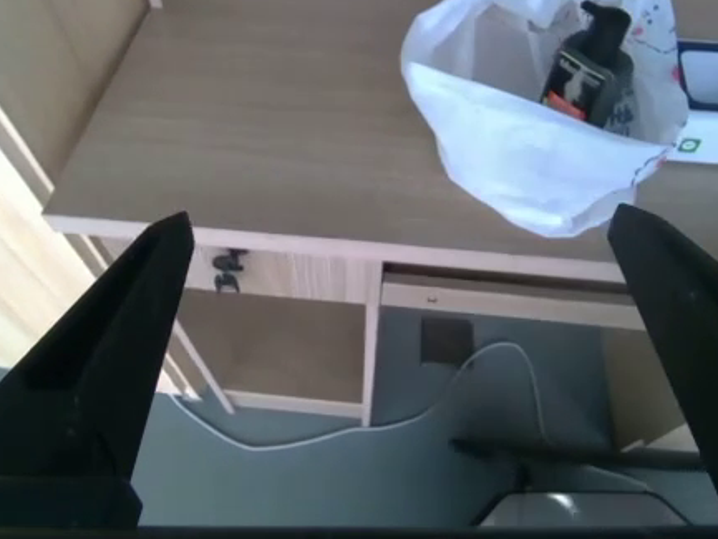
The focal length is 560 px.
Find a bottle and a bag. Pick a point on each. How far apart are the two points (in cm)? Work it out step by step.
Bottle: at (589, 77), depth ≈ 49.0 cm
Bag: at (553, 168), depth ≈ 45.1 cm
Gap in the image plane ≈ 9.9 cm
Depth gap = 49.0 - 45.1 = 3.9 cm
Straight-line distance = √(gap in the image plane² + depth gap²) = √(9.9² + 3.9²) = 10.6 cm
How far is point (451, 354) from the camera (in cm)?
118.5
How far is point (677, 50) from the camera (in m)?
0.524
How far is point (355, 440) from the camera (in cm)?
108.2
